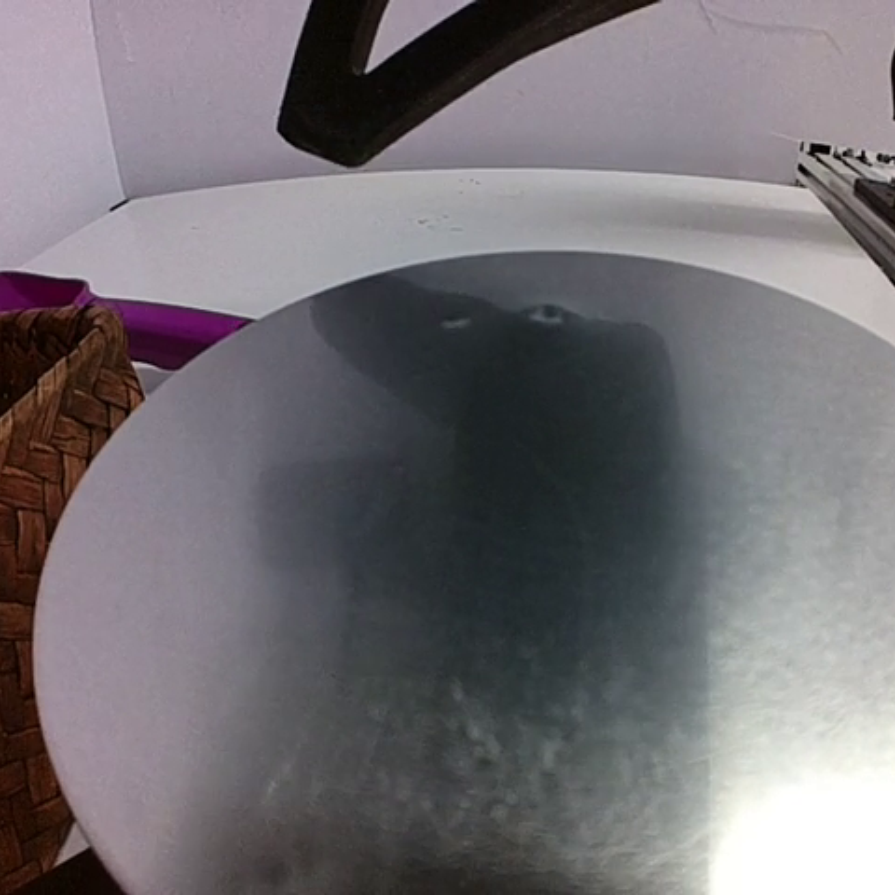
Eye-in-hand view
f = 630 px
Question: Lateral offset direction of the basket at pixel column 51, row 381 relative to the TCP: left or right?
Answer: left

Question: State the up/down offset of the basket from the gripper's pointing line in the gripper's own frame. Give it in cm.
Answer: 5.4 centimeters up

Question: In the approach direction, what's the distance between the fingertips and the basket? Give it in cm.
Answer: 3.5 centimeters

